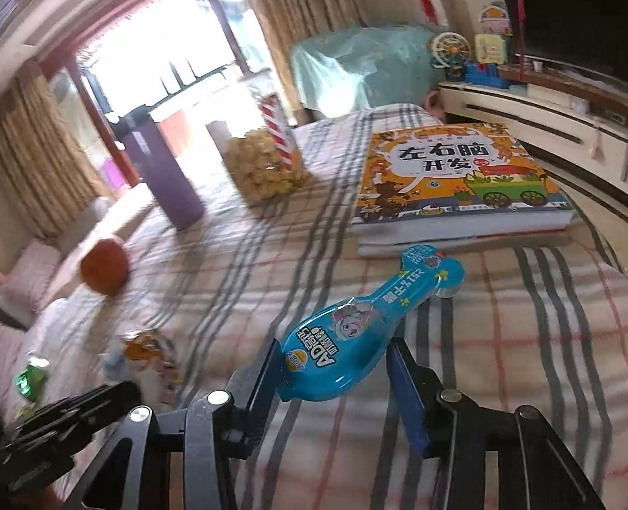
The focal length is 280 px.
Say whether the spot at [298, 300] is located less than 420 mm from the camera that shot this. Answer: Yes
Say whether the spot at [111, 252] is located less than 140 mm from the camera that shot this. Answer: No
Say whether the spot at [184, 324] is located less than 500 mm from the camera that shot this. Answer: Yes
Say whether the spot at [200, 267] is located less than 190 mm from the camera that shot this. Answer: No
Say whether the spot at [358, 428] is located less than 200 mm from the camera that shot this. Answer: Yes
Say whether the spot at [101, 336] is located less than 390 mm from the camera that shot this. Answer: Yes
